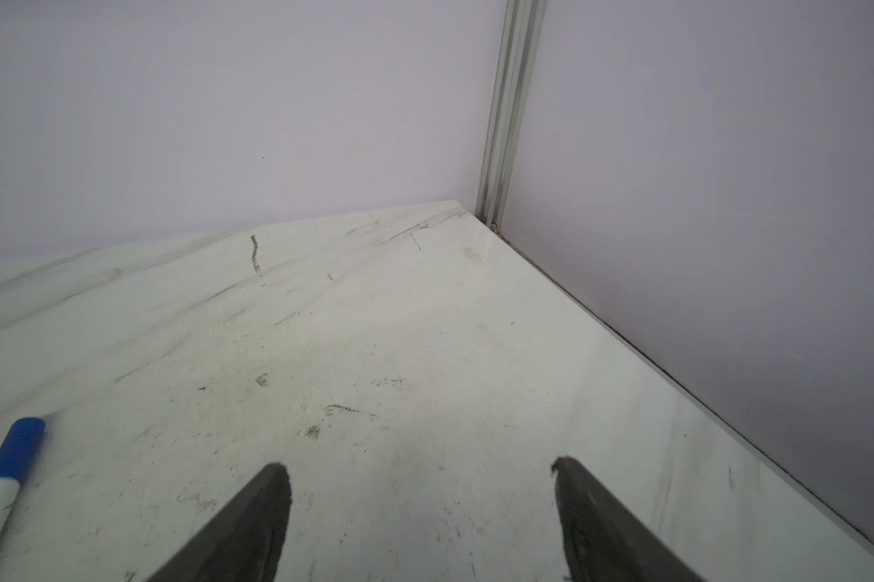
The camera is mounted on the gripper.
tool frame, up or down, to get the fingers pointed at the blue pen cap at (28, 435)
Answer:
down
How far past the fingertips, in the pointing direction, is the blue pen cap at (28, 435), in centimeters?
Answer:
approximately 6.9 centimeters
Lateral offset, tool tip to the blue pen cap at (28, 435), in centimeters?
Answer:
21.1 centimeters left
